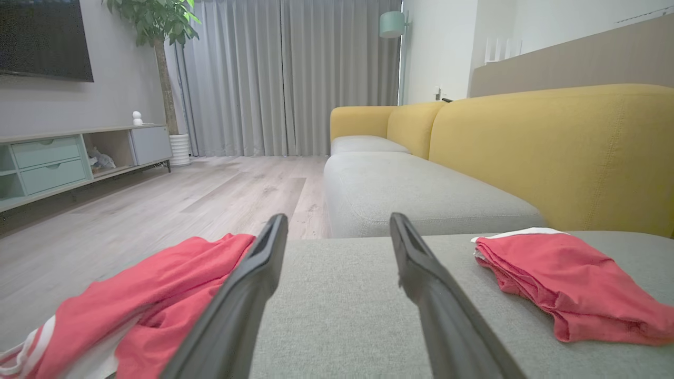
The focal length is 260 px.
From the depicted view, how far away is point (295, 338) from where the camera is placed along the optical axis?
247 mm

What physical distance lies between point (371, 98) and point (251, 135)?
68.64 inches

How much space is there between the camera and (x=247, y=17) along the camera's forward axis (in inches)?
125.29

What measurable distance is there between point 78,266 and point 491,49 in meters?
2.528

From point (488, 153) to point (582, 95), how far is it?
1.220ft

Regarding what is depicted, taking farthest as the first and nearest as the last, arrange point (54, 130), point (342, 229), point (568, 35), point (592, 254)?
point (54, 130), point (568, 35), point (342, 229), point (592, 254)

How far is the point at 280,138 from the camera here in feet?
11.937

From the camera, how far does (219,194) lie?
1944 mm

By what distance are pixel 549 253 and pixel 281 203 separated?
158.9cm

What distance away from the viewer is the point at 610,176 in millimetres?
593

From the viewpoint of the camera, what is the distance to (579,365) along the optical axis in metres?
0.210

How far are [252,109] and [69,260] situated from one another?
2.873 meters

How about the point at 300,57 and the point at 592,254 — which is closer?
the point at 592,254

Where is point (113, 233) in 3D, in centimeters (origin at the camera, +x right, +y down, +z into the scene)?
(-117.9, 17.2, 132.1)

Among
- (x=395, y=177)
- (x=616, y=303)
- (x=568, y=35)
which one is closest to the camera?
(x=616, y=303)

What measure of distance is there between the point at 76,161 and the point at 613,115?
2.610 meters

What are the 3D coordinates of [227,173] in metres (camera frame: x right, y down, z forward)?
(-1.121, -0.284, 2.641)

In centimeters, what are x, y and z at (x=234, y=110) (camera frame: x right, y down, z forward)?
(-139.7, -124.2, 350.0)

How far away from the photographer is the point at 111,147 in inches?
84.05

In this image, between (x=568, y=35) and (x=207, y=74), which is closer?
(x=568, y=35)

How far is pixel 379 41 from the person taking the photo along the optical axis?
332.8cm

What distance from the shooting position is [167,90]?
2786 mm

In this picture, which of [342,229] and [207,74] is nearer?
[342,229]
